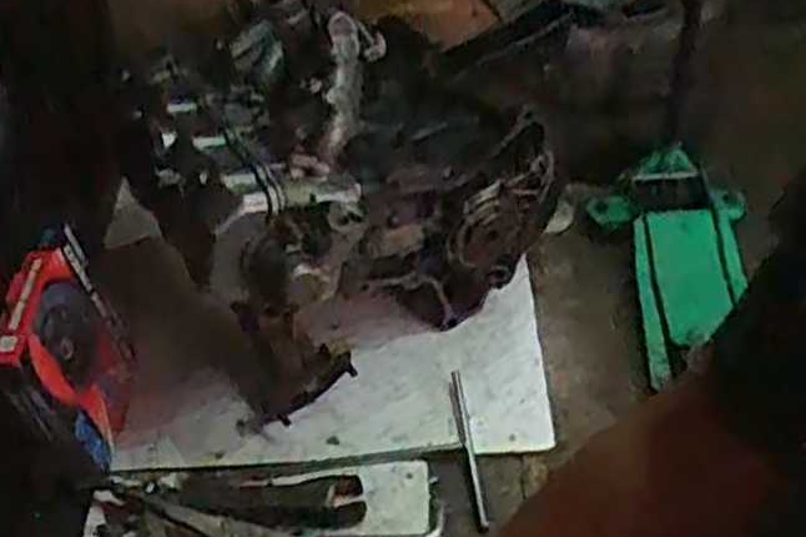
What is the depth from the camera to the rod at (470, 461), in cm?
105.2
